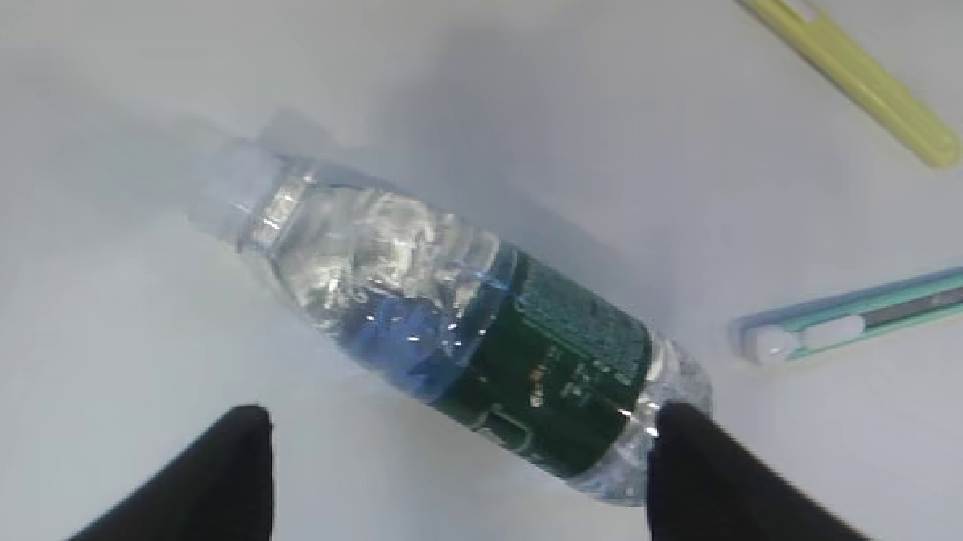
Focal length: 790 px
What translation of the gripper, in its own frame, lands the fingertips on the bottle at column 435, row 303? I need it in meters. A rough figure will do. 0.01 meters left, 0.03 meters down, 0.12 meters forward
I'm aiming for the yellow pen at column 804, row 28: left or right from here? right
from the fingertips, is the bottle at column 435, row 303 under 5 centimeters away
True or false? false
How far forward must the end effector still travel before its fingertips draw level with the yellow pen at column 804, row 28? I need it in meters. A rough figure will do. 0.22 meters
